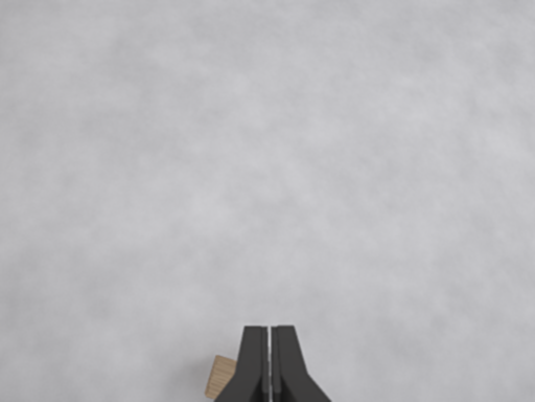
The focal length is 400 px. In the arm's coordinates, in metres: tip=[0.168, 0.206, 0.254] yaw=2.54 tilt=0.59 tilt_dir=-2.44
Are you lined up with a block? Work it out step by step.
Block: at (219, 376)
Spot straight below the gripper: (223, 349)
Gap right in the picture ≈ -0.005 m
Gap up in the picture ≈ -0.019 m
Picture right, in the arm's axes = (cos(yaw), sin(yaw)) = (cos(2.54), sin(2.54)) = (-0.824, 0.566)
Picture up, in the arm's axes = (-sin(yaw), cos(yaw)) = (-0.566, -0.824)
Move = gap right × picture right + gap up × picture up = -0.005 × (-0.824, 0.566) + (-0.019) × (-0.566, -0.824) = (0.015, 0.013) m
Goal = tip + move = (0.168, 0.206) + (0.015, 0.013) = (0.183, 0.219) m
Length of the move = √(0.015² + 0.013²) = 0.01985 m
Lined up (within 0.02 m)? 0.01985 < 0.02, so yes
